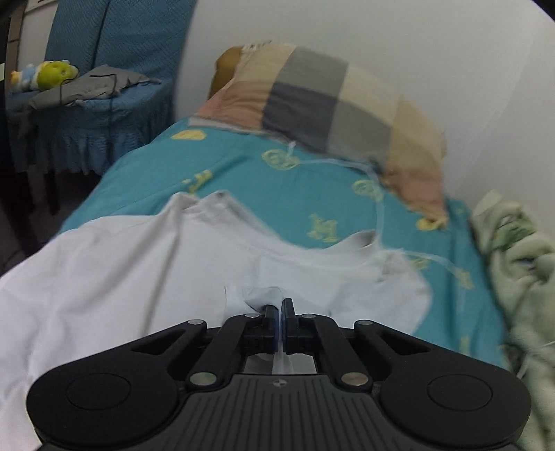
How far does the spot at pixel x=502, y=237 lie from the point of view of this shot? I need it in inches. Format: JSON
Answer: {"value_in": 18.2}
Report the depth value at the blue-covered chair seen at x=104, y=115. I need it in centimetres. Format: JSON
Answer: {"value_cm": 48.7}
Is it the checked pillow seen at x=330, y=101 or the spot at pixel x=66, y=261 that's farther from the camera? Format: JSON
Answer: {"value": "checked pillow seen at x=330, y=101"}
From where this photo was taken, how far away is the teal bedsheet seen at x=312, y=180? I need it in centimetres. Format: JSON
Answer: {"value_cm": 46.7}
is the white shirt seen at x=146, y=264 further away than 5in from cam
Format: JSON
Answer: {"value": true}
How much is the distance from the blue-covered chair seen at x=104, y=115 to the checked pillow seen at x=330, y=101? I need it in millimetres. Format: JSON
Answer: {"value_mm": 582}
